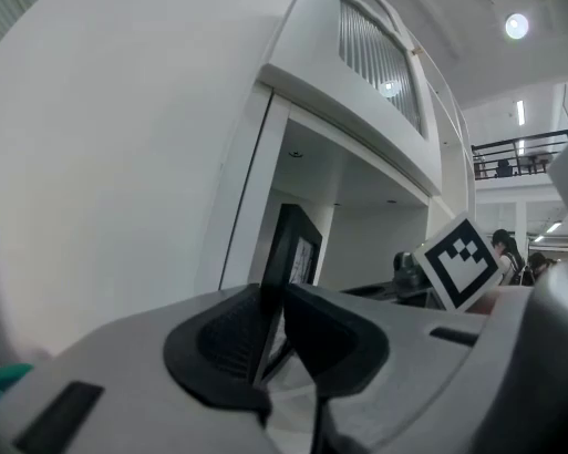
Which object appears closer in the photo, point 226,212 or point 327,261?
point 226,212

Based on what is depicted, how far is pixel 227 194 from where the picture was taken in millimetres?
94

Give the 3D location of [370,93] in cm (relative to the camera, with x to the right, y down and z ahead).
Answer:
(8.6, -12.5, 12.2)

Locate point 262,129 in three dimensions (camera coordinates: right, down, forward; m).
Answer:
(-0.014, -0.065, 0.099)

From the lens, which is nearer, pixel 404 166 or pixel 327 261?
pixel 404 166

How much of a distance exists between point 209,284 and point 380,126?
187mm

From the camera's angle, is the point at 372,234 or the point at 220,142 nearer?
the point at 220,142

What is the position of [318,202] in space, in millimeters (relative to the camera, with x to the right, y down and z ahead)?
(81, -58, 388)

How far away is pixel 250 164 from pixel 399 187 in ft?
0.619

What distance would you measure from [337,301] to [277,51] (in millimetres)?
160

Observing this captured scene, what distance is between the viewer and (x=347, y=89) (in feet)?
0.353

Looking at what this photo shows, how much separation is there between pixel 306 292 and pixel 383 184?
172mm

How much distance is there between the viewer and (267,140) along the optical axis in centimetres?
10.1

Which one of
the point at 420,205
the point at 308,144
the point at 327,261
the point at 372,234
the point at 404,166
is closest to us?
the point at 308,144

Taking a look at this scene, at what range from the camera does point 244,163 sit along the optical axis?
96 mm

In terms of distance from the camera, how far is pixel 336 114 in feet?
0.379

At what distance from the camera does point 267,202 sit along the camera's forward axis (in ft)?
1.180

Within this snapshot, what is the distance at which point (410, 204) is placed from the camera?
0.235 meters

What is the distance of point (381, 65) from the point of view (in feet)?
0.479

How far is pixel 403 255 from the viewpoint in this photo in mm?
169

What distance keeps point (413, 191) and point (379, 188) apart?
4.8 centimetres

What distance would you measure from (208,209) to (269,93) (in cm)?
9.3

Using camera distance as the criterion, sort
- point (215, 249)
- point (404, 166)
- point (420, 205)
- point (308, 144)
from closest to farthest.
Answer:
1. point (215, 249)
2. point (308, 144)
3. point (404, 166)
4. point (420, 205)
